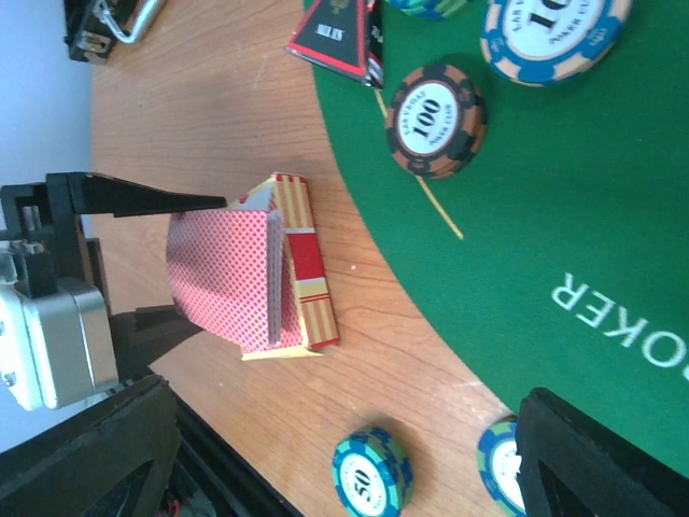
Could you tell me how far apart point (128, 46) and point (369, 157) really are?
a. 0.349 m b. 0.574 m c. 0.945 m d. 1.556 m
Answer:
a
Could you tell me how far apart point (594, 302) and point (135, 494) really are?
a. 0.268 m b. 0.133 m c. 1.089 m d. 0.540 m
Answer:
b
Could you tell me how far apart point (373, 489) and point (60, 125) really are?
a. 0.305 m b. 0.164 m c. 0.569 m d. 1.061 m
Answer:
c
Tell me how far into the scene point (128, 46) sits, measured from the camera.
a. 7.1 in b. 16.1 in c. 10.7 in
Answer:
b
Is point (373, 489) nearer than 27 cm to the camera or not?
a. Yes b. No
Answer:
a
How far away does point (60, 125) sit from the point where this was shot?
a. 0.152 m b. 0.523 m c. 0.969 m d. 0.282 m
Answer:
b
